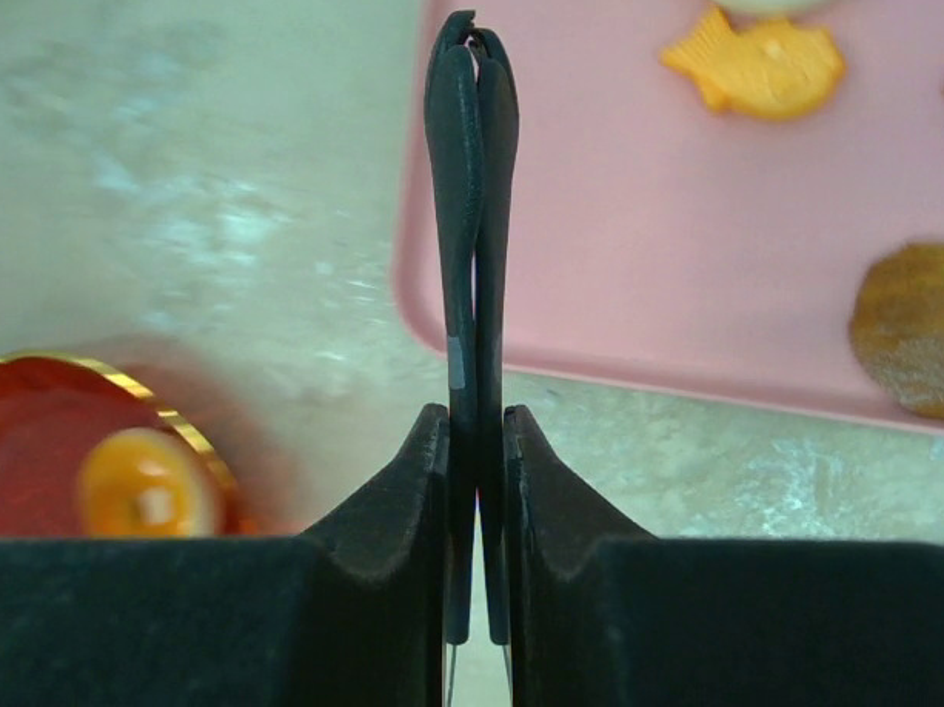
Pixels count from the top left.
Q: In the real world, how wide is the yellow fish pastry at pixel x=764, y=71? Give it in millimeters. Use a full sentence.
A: To grasp the yellow fish pastry at pixel x=764, y=71, the gripper must open about 32 millimeters.
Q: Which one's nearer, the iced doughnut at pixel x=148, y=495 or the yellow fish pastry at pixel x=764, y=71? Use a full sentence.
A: In this photo, of the iced doughnut at pixel x=148, y=495 and the yellow fish pastry at pixel x=764, y=71, the one closer to the camera is the yellow fish pastry.
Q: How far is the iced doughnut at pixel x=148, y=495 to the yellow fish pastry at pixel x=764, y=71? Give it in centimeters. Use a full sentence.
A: The direct distance between the iced doughnut at pixel x=148, y=495 and the yellow fish pastry at pixel x=764, y=71 works out to 29.7 centimeters.
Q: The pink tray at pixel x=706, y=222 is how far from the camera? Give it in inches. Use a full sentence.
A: The pink tray at pixel x=706, y=222 is at a depth of 10.2 inches.
